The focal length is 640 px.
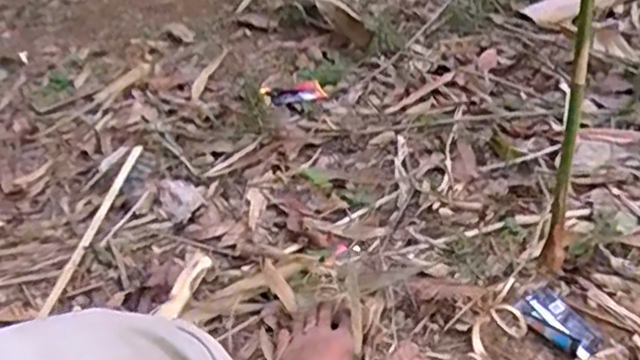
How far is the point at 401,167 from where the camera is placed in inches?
40.55

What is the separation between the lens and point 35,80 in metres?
1.339

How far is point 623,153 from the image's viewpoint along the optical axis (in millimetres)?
1012

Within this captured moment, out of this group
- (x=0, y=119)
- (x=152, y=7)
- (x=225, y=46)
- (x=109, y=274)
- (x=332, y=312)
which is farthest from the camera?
(x=152, y=7)

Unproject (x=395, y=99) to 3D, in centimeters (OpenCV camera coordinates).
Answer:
(14.2, -15.1, 118.8)

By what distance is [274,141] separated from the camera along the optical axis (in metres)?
1.089

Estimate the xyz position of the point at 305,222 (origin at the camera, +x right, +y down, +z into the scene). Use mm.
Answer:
(-21, 62, 924)

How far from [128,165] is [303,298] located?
1.408 feet

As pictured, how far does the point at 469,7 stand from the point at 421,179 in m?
0.584

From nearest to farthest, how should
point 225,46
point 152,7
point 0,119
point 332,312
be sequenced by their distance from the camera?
point 332,312, point 0,119, point 225,46, point 152,7

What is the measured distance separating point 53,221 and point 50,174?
0.145 metres

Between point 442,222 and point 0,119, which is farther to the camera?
point 0,119

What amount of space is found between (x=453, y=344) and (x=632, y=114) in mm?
617

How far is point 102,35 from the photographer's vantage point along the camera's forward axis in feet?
4.632

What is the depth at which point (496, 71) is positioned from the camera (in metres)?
1.234

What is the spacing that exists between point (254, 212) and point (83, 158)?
359mm

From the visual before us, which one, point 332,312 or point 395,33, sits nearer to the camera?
point 332,312

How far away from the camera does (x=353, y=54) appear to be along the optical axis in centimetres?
130.7

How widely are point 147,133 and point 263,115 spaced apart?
209mm

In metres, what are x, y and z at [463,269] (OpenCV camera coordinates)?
(0.189, 0.118, 0.840)

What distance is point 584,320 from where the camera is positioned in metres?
0.755

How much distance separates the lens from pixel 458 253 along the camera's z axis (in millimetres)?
871

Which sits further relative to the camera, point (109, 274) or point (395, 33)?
point (395, 33)
